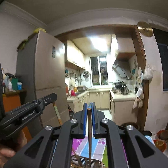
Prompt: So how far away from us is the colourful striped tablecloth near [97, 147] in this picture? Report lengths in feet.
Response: 1.3 feet.

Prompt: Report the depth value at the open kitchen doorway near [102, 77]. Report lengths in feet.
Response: 11.5 feet.

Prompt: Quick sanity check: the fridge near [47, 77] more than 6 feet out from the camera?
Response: No.

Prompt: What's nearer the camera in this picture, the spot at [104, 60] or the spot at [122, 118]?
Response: The spot at [122, 118].

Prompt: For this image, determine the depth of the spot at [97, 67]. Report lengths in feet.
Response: 11.6 feet.

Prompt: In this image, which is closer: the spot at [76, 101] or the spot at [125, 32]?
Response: The spot at [125, 32].

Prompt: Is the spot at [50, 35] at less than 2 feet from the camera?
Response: No.

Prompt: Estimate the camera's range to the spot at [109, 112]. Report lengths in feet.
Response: 8.7 feet.

